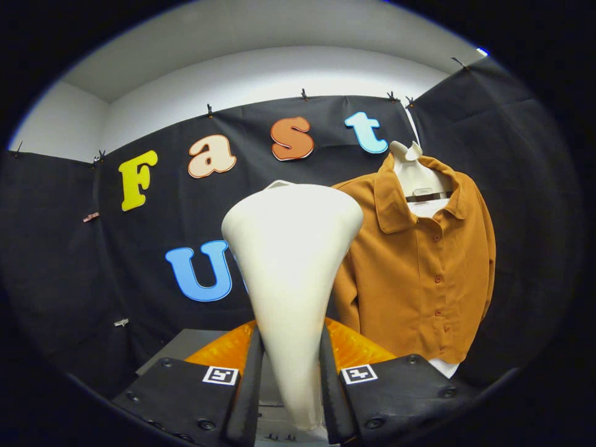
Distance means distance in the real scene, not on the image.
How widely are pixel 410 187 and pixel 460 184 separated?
4.82 inches

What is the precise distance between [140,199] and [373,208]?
3.500 ft

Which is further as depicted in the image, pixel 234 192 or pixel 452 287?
pixel 234 192

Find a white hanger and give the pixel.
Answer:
(417,180)

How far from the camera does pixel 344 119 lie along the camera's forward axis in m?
0.909

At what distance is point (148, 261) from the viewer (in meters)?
0.829

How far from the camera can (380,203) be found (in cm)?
34.3

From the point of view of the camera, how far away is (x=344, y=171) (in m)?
0.900

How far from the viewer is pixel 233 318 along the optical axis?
85.8 cm

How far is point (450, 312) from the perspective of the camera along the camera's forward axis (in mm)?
315

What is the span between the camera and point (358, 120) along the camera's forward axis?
90.9 cm

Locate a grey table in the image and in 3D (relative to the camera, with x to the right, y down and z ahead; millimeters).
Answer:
(181, 347), at (-351, 429, 426)

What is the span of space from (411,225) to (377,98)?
1.099 metres

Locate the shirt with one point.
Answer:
(423,267)

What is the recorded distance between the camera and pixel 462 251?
0.330 m

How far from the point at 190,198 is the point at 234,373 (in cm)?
95.5

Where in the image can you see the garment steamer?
(292, 273)

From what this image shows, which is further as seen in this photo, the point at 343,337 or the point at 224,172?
the point at 224,172

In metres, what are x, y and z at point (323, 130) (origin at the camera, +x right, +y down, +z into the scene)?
(0.129, -0.525, 0.902)

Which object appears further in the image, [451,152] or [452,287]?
[451,152]

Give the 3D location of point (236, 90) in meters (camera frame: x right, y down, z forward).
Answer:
(-0.360, -0.940, 0.942)
